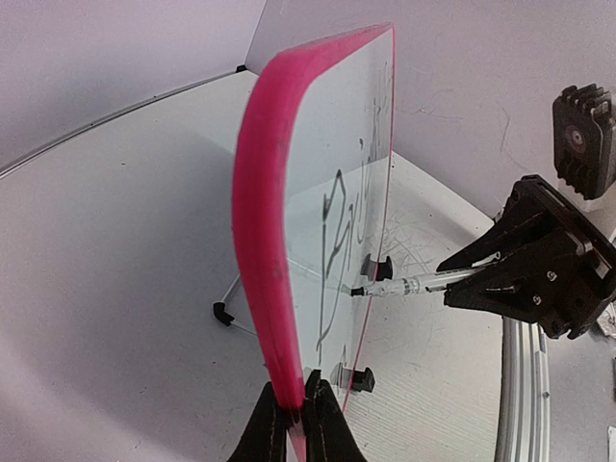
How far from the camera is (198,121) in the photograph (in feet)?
1.698

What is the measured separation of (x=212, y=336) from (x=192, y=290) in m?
0.053

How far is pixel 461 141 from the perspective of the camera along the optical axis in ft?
2.152

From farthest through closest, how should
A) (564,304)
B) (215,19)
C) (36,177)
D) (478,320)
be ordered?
(215,19) > (478,320) > (36,177) > (564,304)

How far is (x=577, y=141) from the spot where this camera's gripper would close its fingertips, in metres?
0.166

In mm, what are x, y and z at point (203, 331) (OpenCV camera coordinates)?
(-90, 100, 288)

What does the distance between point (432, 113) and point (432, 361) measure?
20.67 inches

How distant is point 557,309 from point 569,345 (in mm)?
523

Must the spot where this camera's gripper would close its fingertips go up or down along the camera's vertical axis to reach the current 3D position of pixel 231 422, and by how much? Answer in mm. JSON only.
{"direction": "down", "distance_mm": 115}

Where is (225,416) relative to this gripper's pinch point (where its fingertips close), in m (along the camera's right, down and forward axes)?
(-0.063, 0.110, 0.147)

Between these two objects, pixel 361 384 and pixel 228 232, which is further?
pixel 228 232

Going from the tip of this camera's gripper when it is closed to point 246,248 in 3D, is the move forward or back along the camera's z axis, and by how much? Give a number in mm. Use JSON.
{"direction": "back", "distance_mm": 48}

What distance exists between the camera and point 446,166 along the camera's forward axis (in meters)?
0.701

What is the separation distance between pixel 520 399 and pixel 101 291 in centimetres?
52.9

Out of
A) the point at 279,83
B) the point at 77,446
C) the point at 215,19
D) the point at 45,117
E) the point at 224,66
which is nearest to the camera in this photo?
the point at 279,83

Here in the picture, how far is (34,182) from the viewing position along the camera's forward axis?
31.3 centimetres

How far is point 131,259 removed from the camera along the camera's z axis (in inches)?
12.10

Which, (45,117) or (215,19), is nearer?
(45,117)

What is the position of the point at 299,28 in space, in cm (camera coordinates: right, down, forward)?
(0.0, -45.7, 67.2)

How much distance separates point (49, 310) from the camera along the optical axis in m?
0.234

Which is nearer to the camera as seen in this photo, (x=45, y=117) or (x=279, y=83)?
(x=279, y=83)

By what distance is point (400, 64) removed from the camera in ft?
2.057

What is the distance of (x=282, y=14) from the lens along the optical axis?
668 mm

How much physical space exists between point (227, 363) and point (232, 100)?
1.652ft

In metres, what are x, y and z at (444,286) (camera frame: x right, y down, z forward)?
(0.076, 0.032, 0.159)

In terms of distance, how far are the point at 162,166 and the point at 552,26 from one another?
2.500ft

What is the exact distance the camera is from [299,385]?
0.069m
